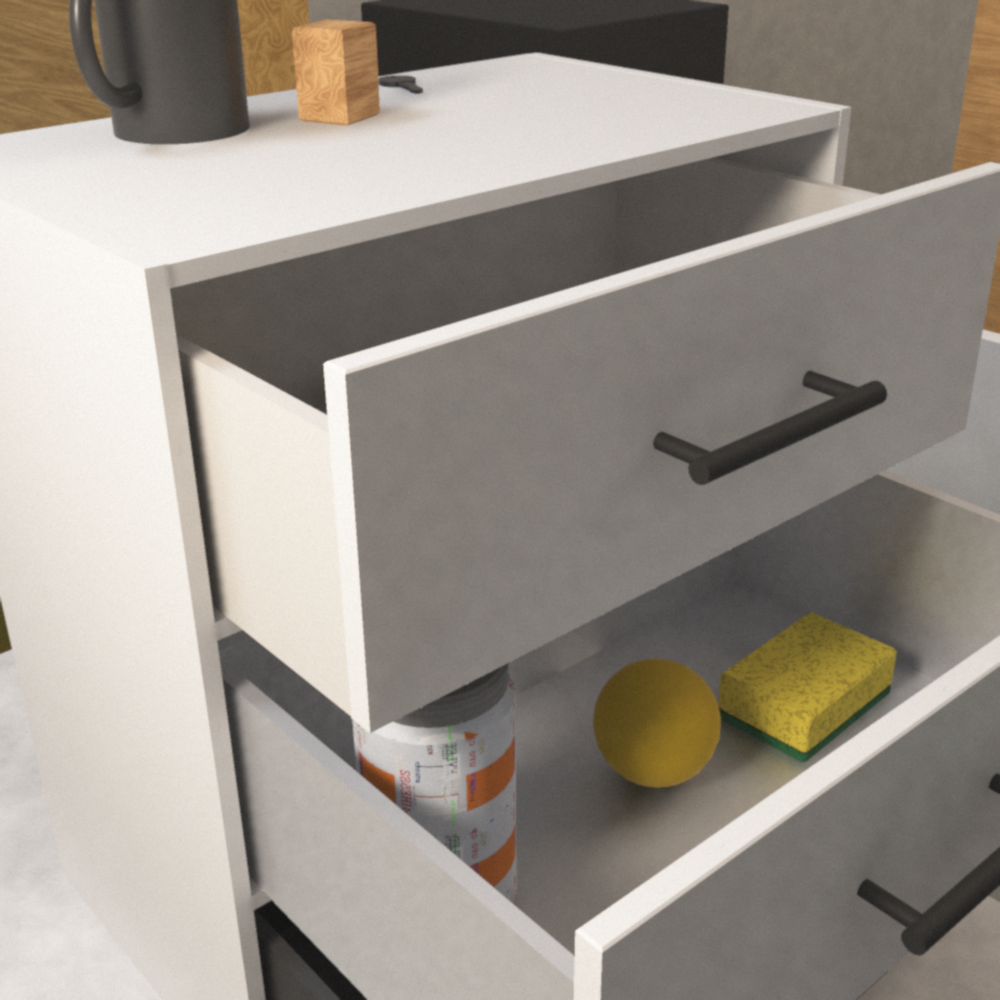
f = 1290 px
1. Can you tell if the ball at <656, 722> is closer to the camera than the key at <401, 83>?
yes
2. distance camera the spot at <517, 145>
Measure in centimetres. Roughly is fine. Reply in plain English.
The camera is 64 cm from the spot at <517, 145>.
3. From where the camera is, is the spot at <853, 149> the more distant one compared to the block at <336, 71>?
yes
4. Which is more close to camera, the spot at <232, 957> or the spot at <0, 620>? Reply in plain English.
The spot at <232, 957> is closer to the camera.
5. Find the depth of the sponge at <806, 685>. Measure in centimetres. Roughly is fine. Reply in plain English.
Approximately 71 cm.
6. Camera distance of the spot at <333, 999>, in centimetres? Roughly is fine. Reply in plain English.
62 cm or so.
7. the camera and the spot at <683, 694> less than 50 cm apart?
no
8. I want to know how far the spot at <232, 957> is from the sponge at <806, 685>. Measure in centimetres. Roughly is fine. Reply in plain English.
About 33 cm apart.
